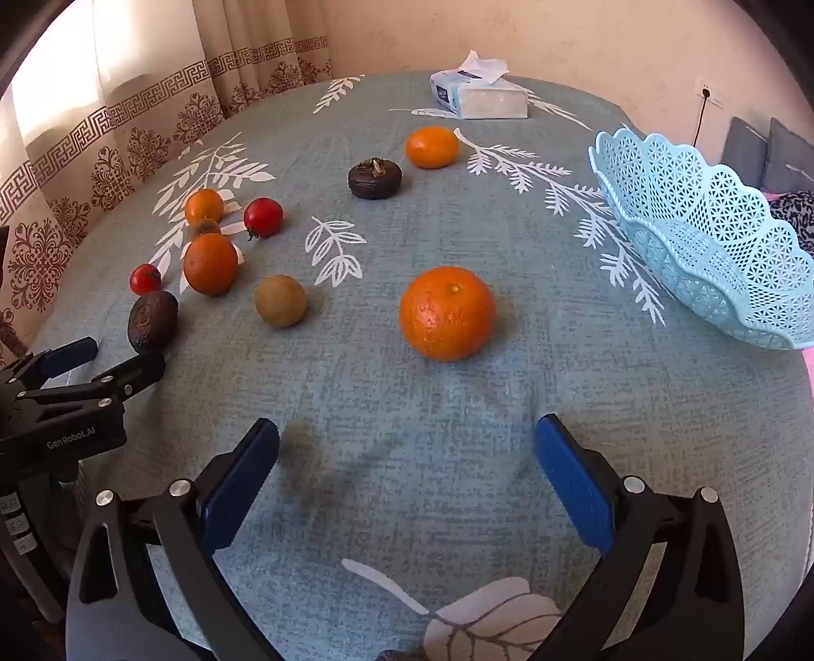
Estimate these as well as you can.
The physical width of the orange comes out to 0.04 m.
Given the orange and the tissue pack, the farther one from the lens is the tissue pack.
